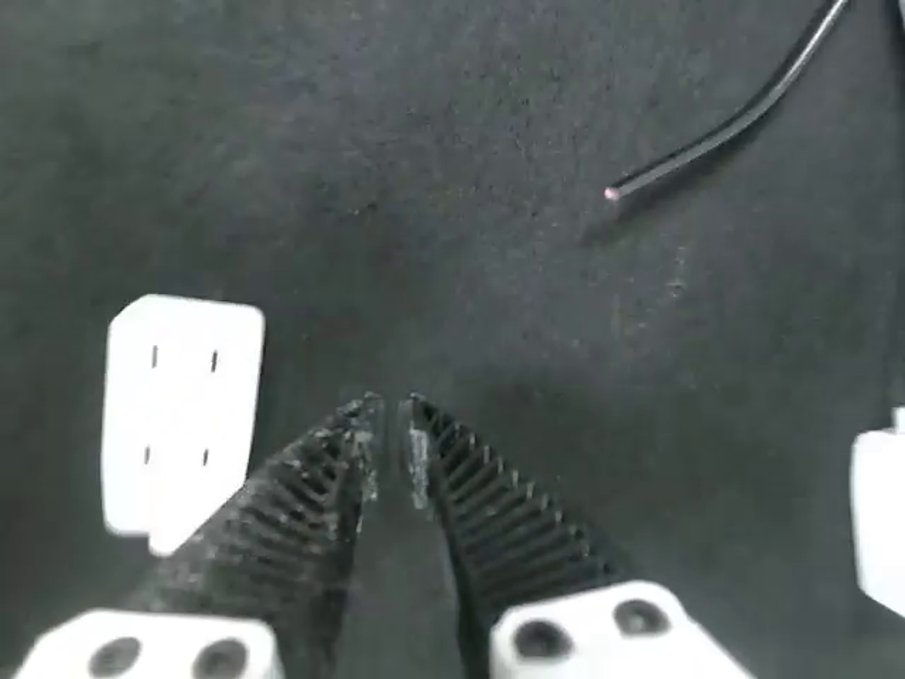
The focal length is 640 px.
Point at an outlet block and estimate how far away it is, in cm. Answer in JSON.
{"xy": [181, 410], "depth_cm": 15.6}
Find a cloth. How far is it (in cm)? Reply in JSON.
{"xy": [497, 214], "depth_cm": 15.9}
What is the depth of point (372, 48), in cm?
15.0
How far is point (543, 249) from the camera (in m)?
0.162
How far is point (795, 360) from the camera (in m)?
0.173
